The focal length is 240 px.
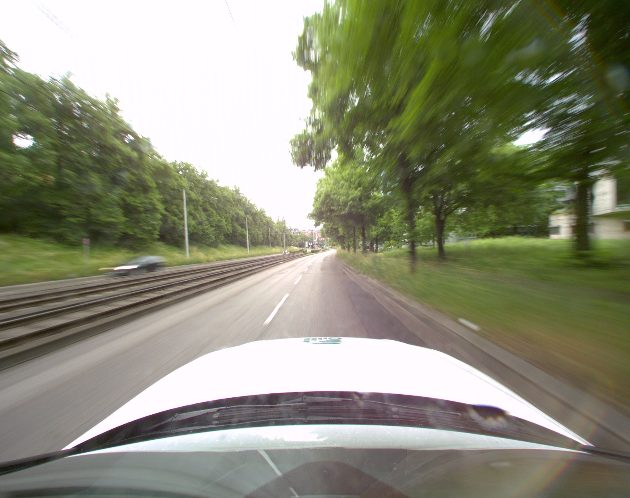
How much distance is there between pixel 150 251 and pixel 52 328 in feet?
97.9

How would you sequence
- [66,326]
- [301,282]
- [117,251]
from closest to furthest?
[66,326], [301,282], [117,251]

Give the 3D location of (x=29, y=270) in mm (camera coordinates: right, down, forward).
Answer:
(-19740, 1533, 16061)

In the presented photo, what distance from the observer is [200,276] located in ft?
50.3

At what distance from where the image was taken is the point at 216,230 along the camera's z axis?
49463 millimetres

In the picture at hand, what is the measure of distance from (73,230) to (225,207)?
36664 millimetres

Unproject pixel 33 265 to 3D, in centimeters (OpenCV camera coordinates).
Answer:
(-1980, 123, 1633)

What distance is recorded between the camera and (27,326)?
213 inches

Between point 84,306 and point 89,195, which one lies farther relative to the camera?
point 89,195

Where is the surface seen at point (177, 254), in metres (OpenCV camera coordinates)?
(-20.90, 0.98, 34.65)

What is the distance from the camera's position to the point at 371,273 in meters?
11.0

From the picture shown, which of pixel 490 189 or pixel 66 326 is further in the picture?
pixel 490 189

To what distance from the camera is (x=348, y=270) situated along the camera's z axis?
17.0 meters

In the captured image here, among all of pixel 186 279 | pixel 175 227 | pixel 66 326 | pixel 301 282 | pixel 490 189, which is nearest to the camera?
pixel 66 326

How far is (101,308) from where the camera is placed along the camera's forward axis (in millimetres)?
6999

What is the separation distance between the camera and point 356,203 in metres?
17.1

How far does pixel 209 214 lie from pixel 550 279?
51.1m

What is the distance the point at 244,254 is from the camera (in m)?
58.2

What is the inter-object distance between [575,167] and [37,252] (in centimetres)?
3345

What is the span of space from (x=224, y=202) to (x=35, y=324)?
186 ft

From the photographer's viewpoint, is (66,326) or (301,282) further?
(301,282)

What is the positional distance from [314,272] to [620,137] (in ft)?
47.0

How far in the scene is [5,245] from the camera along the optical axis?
1651cm
